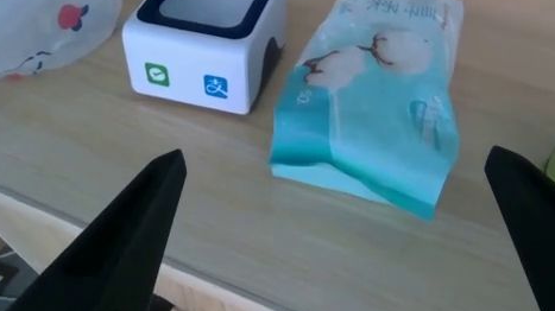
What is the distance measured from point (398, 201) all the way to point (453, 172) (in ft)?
0.256

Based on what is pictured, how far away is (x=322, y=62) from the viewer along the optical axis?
0.259 meters

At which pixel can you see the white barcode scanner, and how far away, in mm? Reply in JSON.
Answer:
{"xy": [207, 35], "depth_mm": 281}

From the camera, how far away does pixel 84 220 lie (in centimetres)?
25.3

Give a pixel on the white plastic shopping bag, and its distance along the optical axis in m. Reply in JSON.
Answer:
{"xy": [14, 17], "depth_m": 0.297}

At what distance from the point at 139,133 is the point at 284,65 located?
137 mm

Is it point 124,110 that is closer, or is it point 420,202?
point 420,202

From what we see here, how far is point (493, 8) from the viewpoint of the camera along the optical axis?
42.7cm

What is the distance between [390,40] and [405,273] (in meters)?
0.153

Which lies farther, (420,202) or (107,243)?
(420,202)

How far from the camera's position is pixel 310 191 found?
0.260m

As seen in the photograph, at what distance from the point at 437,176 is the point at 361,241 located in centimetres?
6.2

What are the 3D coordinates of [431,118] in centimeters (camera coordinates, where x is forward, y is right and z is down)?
(22.3, 9.1, -2.2)

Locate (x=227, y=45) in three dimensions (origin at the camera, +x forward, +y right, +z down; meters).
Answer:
(0.274, -0.033, -0.074)

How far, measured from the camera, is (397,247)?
231mm

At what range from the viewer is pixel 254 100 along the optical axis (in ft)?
1.056

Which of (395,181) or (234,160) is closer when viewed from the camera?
(395,181)

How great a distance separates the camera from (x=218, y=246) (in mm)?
237

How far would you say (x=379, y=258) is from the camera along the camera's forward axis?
0.227m
